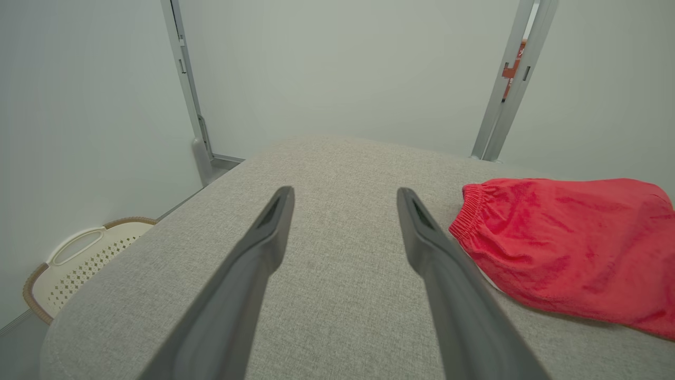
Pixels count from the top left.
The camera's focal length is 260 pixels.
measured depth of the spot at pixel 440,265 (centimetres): 7.2
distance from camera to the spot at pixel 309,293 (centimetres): 23.2
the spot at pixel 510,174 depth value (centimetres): 41.9
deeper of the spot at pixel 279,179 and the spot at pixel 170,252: spot at pixel 279,179
